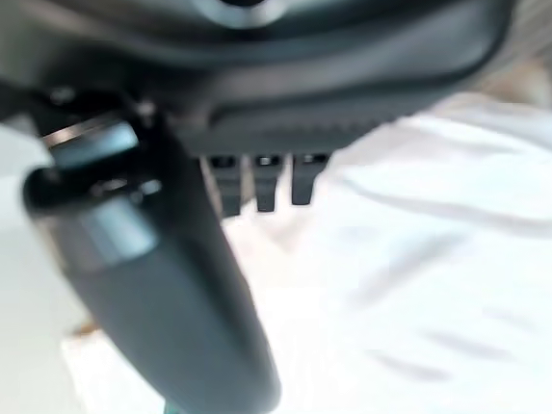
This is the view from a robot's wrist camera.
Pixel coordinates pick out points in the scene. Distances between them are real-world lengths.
the spot at (320, 361) distance from the spot at (287, 263) ... 0.07 meters
sensor-to-spot at (320, 361) distance ... 0.19 meters
range to the spot at (412, 273) ... 0.20 meters
